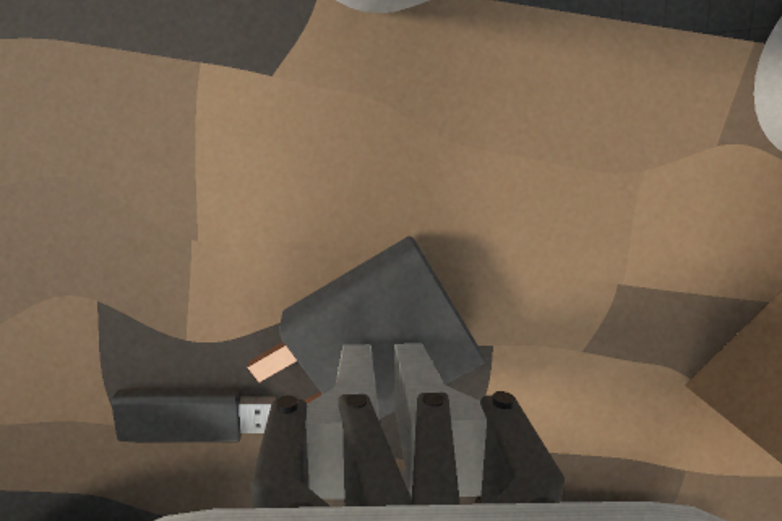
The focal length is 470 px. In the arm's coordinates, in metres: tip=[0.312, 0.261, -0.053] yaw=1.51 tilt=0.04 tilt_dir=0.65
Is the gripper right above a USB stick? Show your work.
USB stick: pixel (187, 414)
Where the gripper would land: (380, 366)
Error right in the image ≈ -0.064 m
Error up in the image ≈ -0.022 m
Image right, in the arm's axes = (cos(yaw), sin(yaw)) = (cos(1.51), sin(1.51)) = (0.061, 0.998)
Image up, in the arm's axes = (-sin(yaw), cos(yaw)) = (-0.998, 0.061)
Move = error right · image right + error up · image up = -0.064 · (0.061, 0.998) + (-0.022) · (-0.998, 0.061) = (0.018, -0.065) m
Goal = tip + move = (0.312, 0.261) + (0.018, -0.065) = (0.330, 0.196) m
Distance to move = √(0.018² + (-0.065)²) = 0.067 m
Lined up (within 0.02 m)? 0.067 ≥ 0.02, so no
